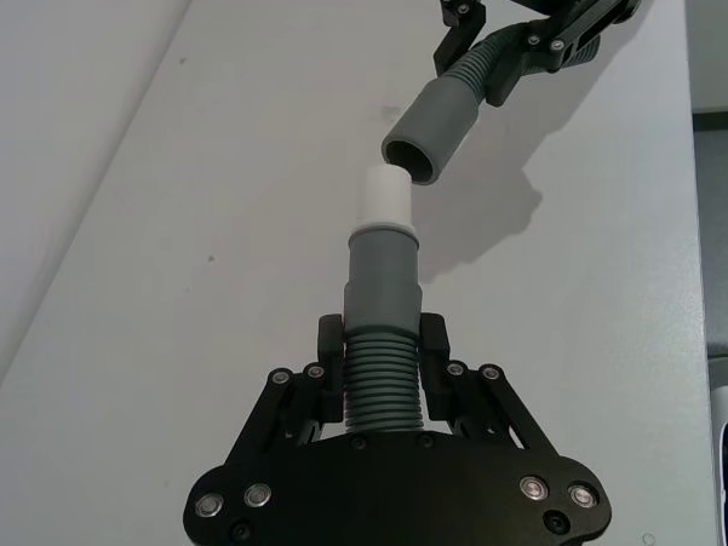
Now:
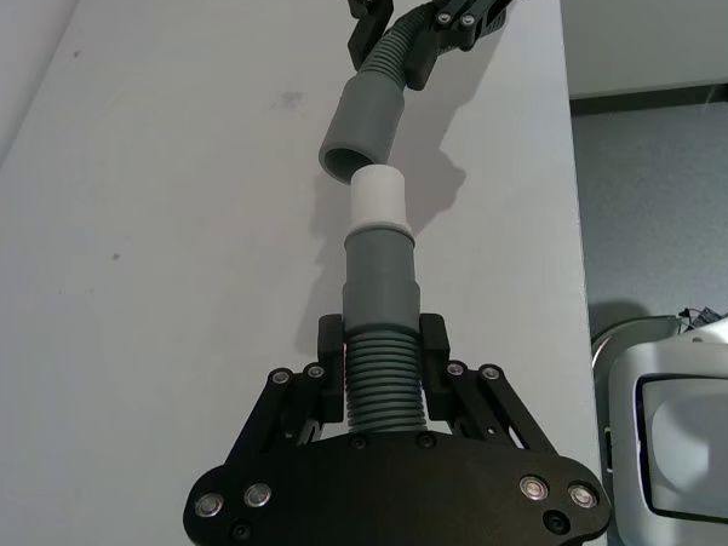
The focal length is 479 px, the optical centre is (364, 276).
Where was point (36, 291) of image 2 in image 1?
[138, 288]
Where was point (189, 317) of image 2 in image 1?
[280, 327]
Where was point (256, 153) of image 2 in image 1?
[350, 165]
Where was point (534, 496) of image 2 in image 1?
on the gripper
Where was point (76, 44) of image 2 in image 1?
[182, 50]
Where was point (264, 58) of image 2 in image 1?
[361, 69]
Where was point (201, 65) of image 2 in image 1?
[299, 74]
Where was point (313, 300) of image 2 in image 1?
hidden
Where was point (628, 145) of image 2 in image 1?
[727, 164]
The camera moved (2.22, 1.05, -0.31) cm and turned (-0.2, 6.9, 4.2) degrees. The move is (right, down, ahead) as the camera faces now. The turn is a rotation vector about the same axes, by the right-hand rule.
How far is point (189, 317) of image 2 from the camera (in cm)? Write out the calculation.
Match in image 1: (280, 327)
Lens distortion: small
Corrected for the turn = (280, 327) rotated by (0.2, -6.9, -4.2) degrees = (223, 335)
Disparity in x = 223 − 189 = 34 px
Pixels from centre = 223 − 364 = -141 px
Depth = (focal length × move right − pixels from centre × move ahead) ÷ disparity = (479 × 2.22 − (-141) × (-0.31)) ÷ 34 = (1063.38 − 43.71) ÷ 34 = 1019.67 ÷ 34 = 30.0 cm
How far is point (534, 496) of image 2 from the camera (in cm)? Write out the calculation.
Match in image 1: it moves with the camera, so can't triangulate
Estimated depth ≈ 10.1 cm
